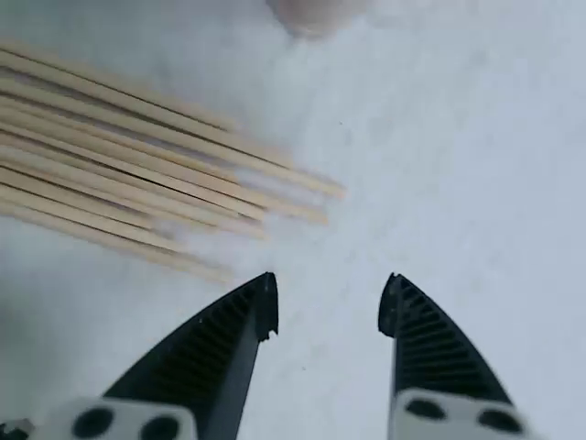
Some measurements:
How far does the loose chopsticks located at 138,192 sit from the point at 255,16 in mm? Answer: 93 millimeters
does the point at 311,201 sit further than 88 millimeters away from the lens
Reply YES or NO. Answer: YES
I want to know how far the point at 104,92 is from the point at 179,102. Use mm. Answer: 29 millimeters
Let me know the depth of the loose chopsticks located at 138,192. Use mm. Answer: 173 millimeters
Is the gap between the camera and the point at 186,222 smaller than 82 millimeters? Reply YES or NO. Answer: NO
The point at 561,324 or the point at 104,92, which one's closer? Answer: the point at 104,92
